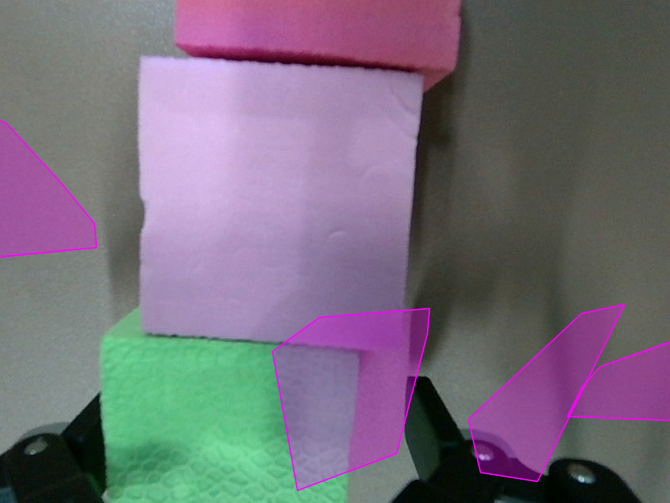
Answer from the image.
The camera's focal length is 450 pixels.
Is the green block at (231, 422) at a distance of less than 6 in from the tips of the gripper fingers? yes
